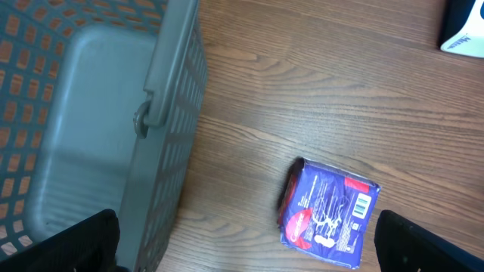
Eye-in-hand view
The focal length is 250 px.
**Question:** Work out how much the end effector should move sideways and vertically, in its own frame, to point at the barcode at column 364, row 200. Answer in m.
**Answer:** Right: 0.172 metres and down: 0.162 metres.

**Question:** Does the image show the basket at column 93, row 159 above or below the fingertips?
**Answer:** Above.

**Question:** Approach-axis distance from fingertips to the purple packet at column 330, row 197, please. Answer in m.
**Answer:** ~0.204 metres.

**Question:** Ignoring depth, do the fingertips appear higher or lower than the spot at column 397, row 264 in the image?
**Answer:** Higher.

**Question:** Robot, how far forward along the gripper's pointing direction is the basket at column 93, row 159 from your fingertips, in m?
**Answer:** ~0.282 metres.

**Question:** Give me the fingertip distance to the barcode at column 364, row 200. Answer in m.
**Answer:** ~0.310 metres.

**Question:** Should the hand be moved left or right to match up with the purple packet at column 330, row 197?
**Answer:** Right.

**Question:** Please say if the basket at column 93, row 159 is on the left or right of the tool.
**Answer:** Left.

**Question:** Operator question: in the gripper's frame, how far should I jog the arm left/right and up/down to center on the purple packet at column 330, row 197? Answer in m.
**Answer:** Right: 0.124 metres and down: 0.158 metres.

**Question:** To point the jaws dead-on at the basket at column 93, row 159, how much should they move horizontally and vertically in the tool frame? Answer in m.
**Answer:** Left: 0.253 metres and down: 0.144 metres.

